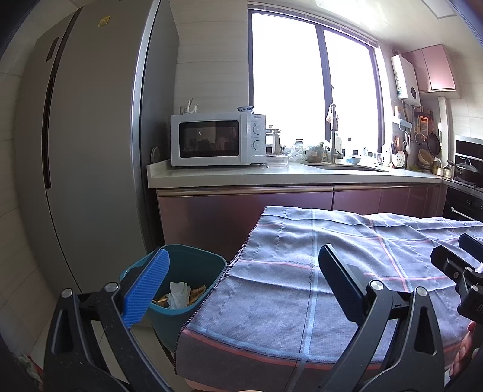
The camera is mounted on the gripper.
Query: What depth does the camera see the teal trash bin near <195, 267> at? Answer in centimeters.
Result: 41.9 centimeters or so.
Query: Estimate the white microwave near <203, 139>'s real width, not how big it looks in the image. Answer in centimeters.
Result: Best guess: 23.9 centimeters.
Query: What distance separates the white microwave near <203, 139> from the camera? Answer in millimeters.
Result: Depth: 814 millimeters.
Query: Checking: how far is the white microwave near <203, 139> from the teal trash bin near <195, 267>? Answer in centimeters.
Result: I get 58.8 centimeters.
